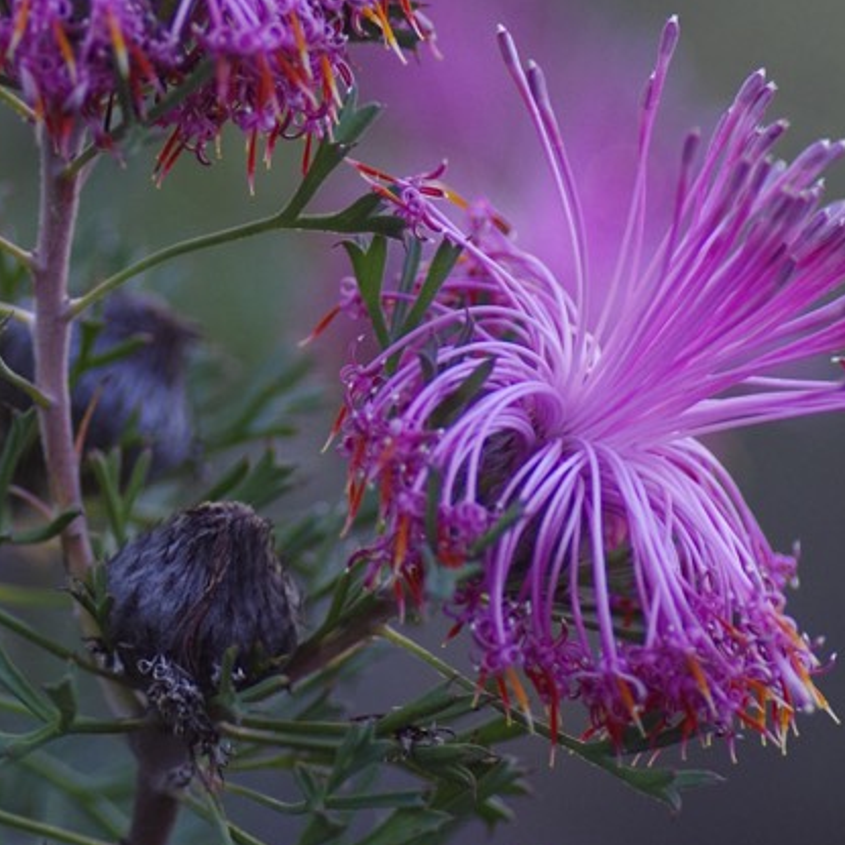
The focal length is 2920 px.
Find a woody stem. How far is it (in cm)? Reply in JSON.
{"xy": [55, 349], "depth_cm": 25.5}
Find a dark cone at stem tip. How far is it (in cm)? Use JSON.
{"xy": [121, 383], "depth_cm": 28.8}
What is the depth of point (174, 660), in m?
0.248
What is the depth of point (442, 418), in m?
0.244
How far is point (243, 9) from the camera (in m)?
0.238
